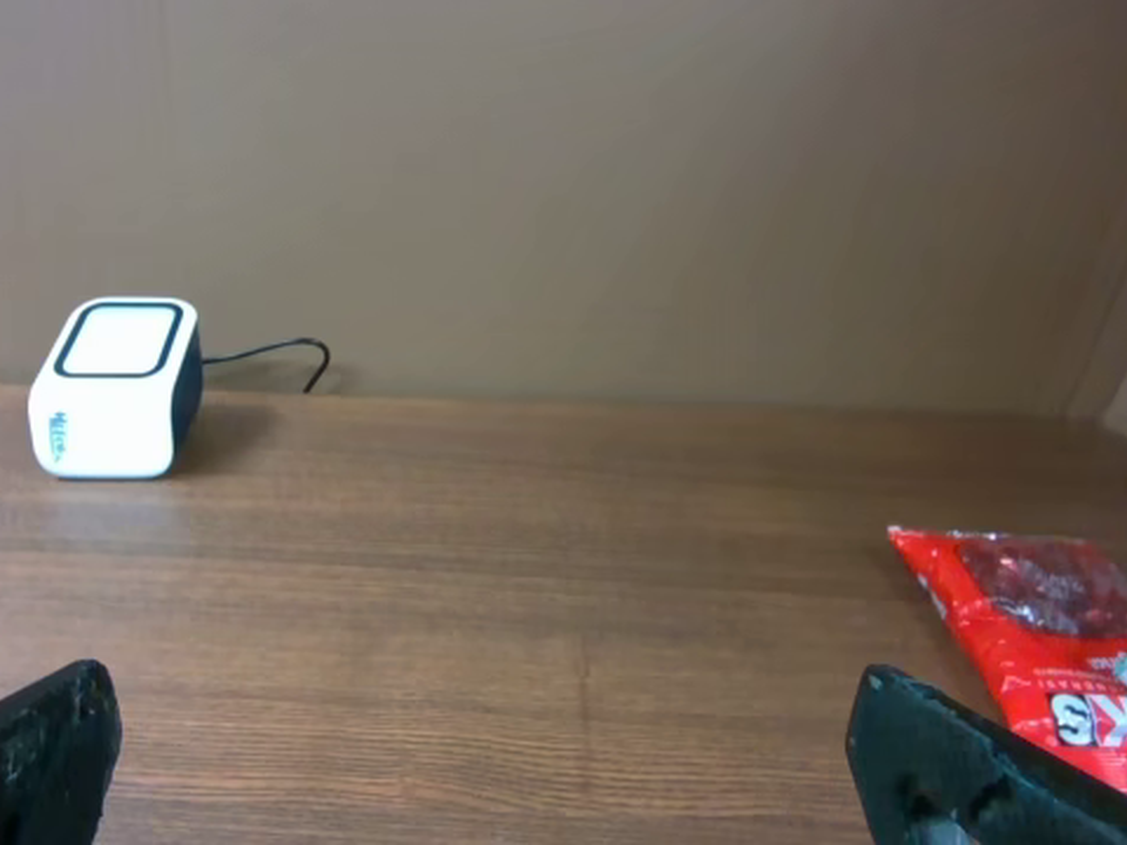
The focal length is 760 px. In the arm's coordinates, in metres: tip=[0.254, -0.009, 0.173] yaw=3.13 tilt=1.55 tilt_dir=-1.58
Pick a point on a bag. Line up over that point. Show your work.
Bag: at (1045, 613)
Where the gripper would land: below the picture
Offset right in the picture ≈ 0.275 m
Offset up in the picture ≈ 0.219 m
Picture right, in the arm's axes = (cos(yaw), sin(yaw)) = (cos(3.13), sin(3.13)) = (-1.000, 0.012)
Picture up, in the arm's axes = (-sin(yaw), cos(yaw)) = (-0.012, -1.000)
Move = offset right × picture right + offset up × picture up = 0.275 × (-1.000, 0.012) + 0.219 × (-0.012, -1.000) = (-0.278, -0.216) m
Target = tip + move = (0.254, -0.009) + (-0.278, -0.216) = (-0.024, -0.225) m
Distance to move = √((-0.278)² + (-0.216)²) = 0.352 m
Lined up before moving (within 0.02 m)? 0.352 ≥ 0.02, so no
